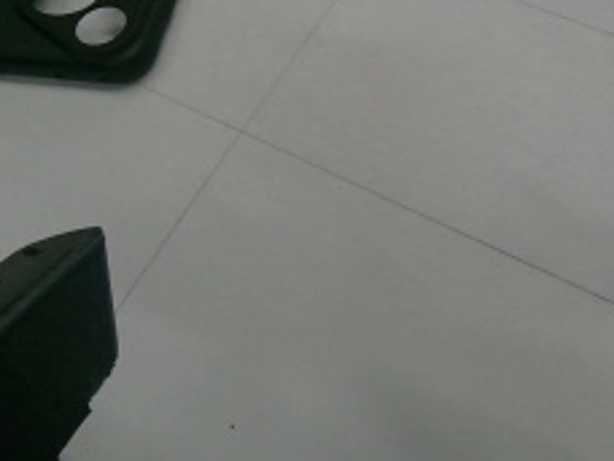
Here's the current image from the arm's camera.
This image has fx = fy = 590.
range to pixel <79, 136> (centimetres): 20
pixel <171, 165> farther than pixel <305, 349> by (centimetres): 3
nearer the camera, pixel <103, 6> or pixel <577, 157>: pixel <577, 157>
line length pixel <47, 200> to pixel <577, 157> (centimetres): 17
